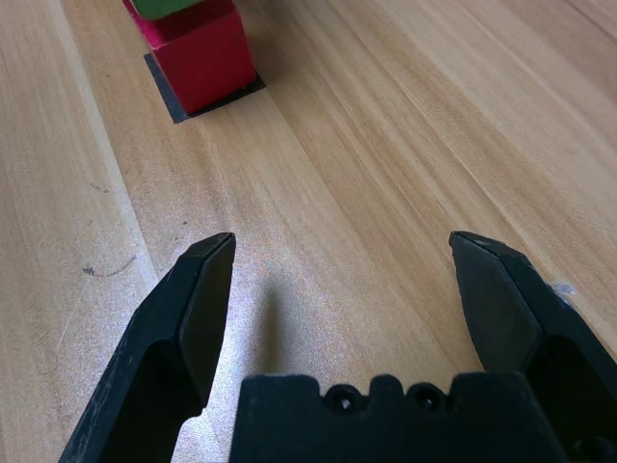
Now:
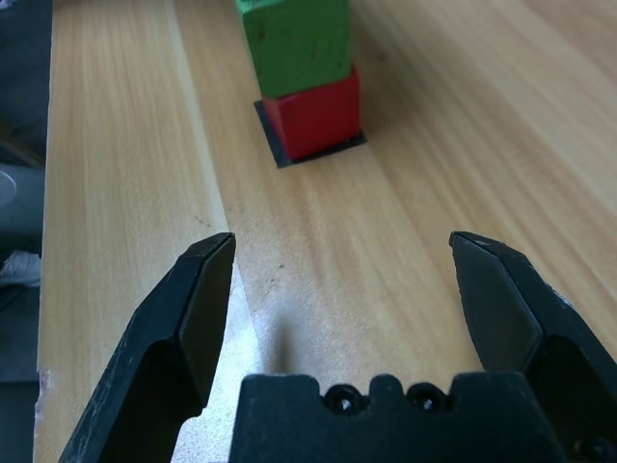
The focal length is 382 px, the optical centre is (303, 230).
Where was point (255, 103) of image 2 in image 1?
[145, 56]
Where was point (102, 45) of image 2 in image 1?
out of view
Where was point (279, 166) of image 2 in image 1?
[175, 121]
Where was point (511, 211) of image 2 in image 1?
[407, 141]
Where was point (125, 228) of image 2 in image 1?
[15, 205]
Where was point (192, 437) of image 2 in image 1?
hidden
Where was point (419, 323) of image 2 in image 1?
[323, 260]
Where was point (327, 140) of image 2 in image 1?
[221, 88]
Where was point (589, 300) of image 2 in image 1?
[478, 217]
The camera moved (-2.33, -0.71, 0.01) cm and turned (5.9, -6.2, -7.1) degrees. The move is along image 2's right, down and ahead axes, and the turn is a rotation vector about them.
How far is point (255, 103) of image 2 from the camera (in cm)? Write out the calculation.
Match in image 1: (145, 56)
Lens distortion: small
With the camera's turn undone = (145, 56) rotated by (-5.9, 6.2, 7.1) degrees = (215, 92)
Disparity in x = 215 − 255 = -40 px
Pixels from centre = 215 − 303 = -88 px
Depth = (focal length × move right − pixels from centre × move ahead) / disparity = (382 × (-2.33) − (-88) × 0.01) / (-40) = (-890.06 − (-0.88)) / (-40) = -889.18 / (-40) = 22.2 cm
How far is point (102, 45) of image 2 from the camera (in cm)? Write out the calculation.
Match in image 1: out of view, so can't triangulate
Estimated depth ≈ 26.2 cm
